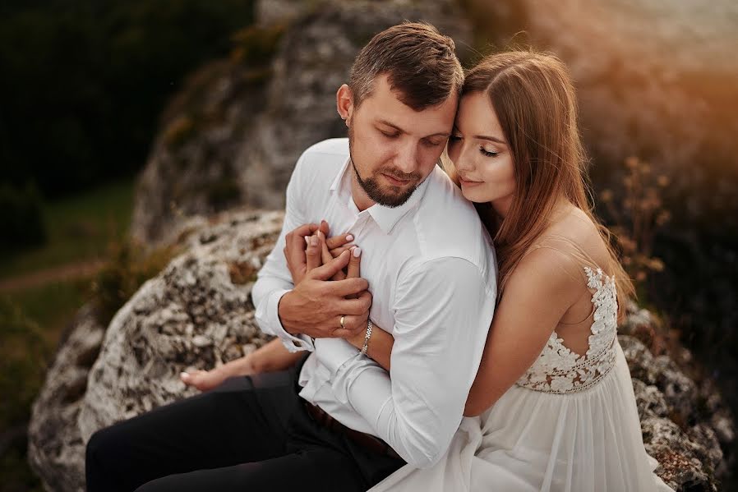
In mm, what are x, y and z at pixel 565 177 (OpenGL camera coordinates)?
(758, 264, -2440)

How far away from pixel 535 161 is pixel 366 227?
71 cm

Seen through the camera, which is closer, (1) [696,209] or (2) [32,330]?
(2) [32,330]

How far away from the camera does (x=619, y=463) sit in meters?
2.57

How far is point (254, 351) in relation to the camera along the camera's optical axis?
3330 millimetres

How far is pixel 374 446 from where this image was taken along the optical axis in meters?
2.59

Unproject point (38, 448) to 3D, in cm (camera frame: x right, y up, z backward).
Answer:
(-212, -130, -405)

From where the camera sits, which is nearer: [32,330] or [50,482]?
[50,482]

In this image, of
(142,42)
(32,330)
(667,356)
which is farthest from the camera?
(142,42)

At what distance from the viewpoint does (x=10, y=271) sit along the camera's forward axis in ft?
80.2

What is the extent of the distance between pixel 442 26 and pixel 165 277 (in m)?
6.10

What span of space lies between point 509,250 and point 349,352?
744 mm

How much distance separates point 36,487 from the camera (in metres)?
4.93

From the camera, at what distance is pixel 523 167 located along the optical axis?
237 cm

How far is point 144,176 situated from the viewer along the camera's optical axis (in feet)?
36.5

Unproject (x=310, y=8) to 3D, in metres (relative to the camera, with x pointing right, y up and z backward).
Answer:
(-0.91, 3.67, -9.75)

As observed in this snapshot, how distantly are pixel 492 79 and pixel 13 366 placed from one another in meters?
4.85

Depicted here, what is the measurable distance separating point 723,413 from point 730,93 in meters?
4.56

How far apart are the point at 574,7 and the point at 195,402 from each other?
776 centimetres

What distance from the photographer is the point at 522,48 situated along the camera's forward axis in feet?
8.94

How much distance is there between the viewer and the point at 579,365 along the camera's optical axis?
247 centimetres

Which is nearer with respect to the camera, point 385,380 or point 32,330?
point 385,380

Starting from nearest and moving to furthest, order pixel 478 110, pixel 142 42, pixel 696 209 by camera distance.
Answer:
pixel 478 110 < pixel 696 209 < pixel 142 42
